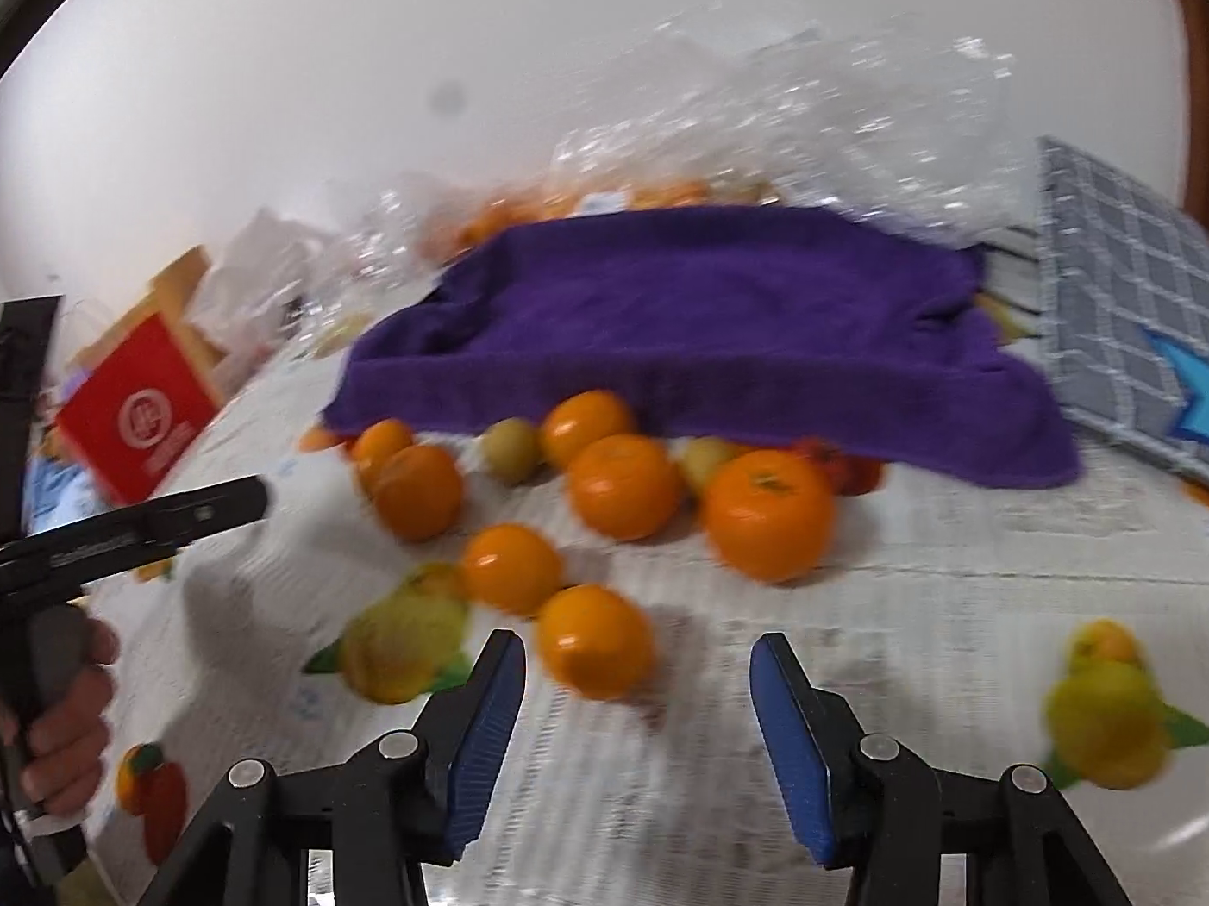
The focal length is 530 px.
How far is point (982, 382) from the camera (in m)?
0.163
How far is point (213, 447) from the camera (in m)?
0.332
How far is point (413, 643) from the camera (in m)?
0.177
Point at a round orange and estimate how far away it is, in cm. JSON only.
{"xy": [766, 507], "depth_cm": 15.1}
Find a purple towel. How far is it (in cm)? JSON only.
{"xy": [766, 324], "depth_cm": 26.6}
